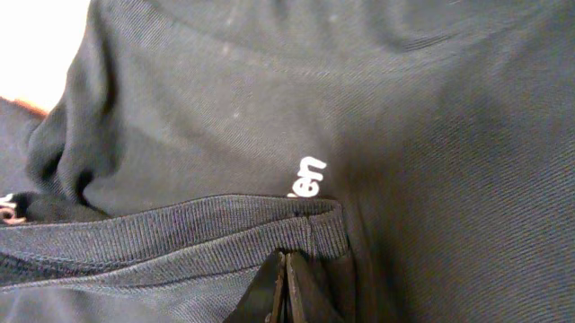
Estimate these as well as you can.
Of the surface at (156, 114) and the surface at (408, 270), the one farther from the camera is the surface at (156, 114).
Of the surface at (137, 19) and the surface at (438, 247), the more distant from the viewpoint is the surface at (137, 19).
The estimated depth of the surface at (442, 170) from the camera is 103mm.
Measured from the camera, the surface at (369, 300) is 101mm away.
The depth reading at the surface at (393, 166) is 110mm.
